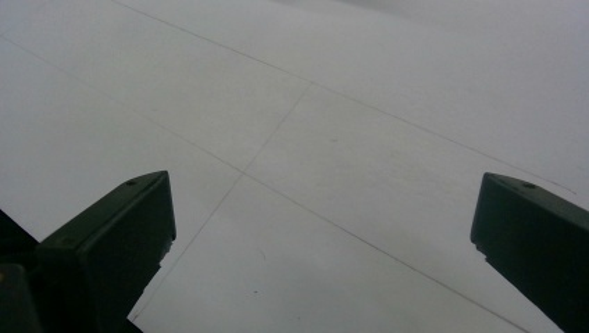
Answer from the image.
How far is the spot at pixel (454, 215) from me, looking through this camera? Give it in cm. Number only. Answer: 18.5
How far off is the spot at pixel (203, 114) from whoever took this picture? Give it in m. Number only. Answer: 0.236
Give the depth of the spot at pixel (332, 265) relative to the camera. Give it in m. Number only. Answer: 0.177
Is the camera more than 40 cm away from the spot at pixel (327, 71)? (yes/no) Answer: No
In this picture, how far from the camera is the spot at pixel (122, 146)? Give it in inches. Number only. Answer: 9.0
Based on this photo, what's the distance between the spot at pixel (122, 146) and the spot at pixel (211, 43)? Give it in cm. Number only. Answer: 12.0
